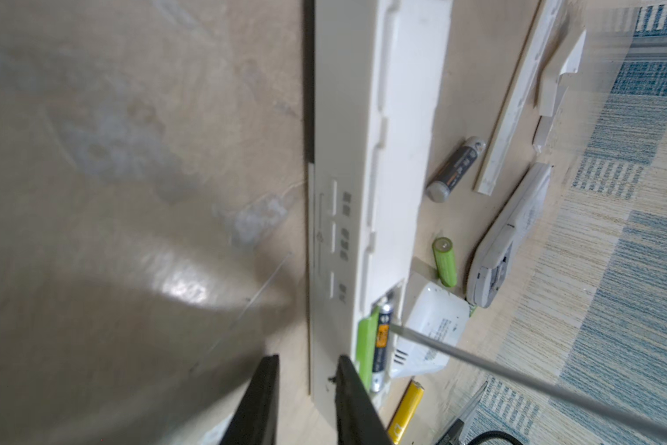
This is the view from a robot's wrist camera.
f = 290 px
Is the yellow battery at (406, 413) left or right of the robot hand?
Looks like right.

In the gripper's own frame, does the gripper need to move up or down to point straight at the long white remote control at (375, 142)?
It's up in the gripper's frame.

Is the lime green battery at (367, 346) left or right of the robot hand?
Looks like right.

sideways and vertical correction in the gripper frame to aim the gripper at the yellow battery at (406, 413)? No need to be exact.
To center the yellow battery at (406, 413) on the tool axis, the gripper moves 0.08 m to the right and 0.14 m down.

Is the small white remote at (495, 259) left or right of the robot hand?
Looks like right.

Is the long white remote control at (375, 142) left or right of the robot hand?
Looks like right.

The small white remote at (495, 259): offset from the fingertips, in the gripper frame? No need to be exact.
It's 0.15 m to the right, 0.05 m down and 0.12 m forward.

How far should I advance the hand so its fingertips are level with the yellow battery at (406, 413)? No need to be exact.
0.07 m from the fingertips.

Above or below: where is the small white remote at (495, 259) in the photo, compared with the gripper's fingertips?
In the photo, the small white remote at (495, 259) is above the gripper's fingertips.

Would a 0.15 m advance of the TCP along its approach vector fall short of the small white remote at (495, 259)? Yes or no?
No

